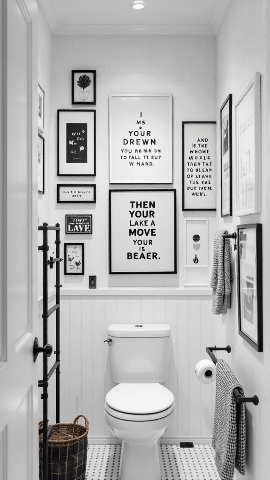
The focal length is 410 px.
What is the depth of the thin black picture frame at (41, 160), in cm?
238.7
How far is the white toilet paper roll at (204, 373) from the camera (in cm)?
214.8
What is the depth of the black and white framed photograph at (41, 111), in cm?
229.9
